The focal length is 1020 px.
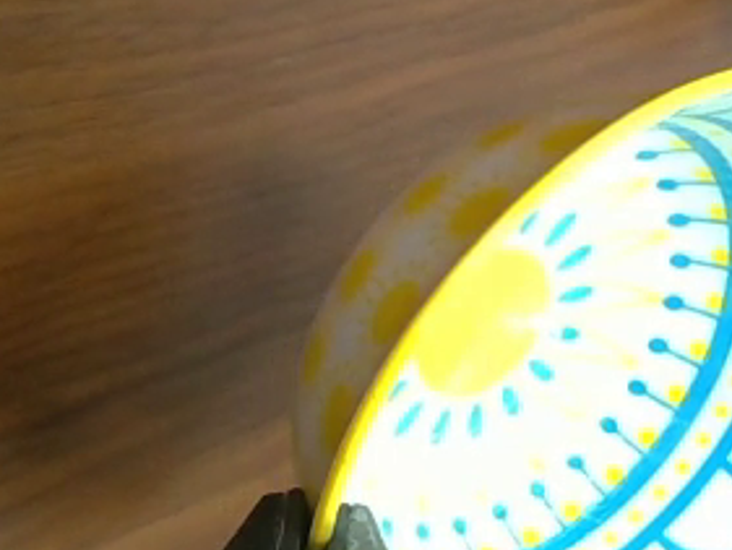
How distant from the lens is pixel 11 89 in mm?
175

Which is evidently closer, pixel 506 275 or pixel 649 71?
pixel 506 275

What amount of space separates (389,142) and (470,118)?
0.034 meters

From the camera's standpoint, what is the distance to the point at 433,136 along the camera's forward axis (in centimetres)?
26.7

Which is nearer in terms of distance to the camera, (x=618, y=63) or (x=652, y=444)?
(x=652, y=444)

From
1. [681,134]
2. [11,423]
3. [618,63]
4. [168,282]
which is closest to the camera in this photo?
[681,134]

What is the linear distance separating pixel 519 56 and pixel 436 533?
15.2 cm

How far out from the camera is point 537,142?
126mm

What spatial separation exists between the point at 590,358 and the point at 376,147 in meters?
0.081

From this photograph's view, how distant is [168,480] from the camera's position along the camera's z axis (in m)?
0.221

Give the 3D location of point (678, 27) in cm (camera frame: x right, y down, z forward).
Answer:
(10.9, -8.6, 36.0)

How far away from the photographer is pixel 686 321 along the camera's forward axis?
0.639ft

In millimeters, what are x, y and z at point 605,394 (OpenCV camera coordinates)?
(48, 24, 200)

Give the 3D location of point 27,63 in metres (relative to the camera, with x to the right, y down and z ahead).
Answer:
(-0.058, -0.036, 0.177)

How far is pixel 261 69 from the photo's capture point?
0.218 m

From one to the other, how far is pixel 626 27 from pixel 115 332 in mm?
207

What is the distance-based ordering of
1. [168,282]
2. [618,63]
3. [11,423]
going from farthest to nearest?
[618,63] > [168,282] > [11,423]

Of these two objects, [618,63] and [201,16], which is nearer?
[201,16]

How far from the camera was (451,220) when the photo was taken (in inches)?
4.86

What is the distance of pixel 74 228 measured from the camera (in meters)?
0.190

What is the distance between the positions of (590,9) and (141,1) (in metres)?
0.165

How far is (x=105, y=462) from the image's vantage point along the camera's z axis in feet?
0.677

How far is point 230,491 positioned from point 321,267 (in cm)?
5.7
